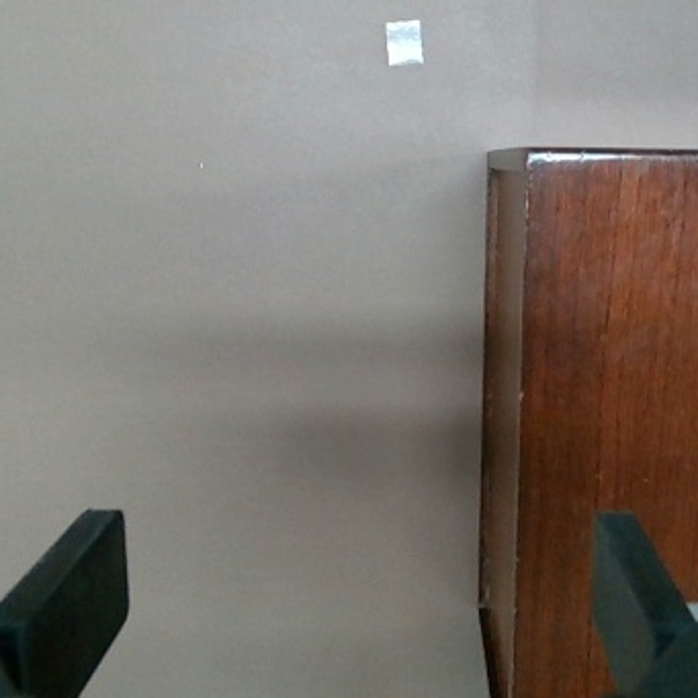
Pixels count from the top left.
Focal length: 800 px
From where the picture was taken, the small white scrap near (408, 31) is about 21.8 inches away.
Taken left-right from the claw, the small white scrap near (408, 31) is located 0.3 inches right.
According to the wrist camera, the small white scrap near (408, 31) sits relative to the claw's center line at 6.8 inches up.
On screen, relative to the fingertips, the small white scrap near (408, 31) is higher.
